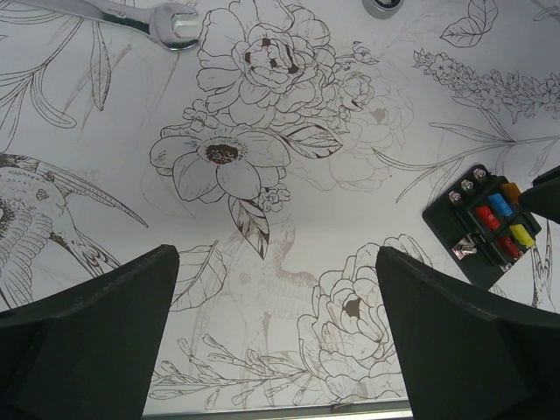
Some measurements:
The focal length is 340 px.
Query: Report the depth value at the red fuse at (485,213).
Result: 0.269 metres.
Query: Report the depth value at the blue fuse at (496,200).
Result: 0.271 metres.
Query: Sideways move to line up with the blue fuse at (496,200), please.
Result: 0.178 metres right.
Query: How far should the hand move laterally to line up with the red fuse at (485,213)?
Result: 0.169 metres right.
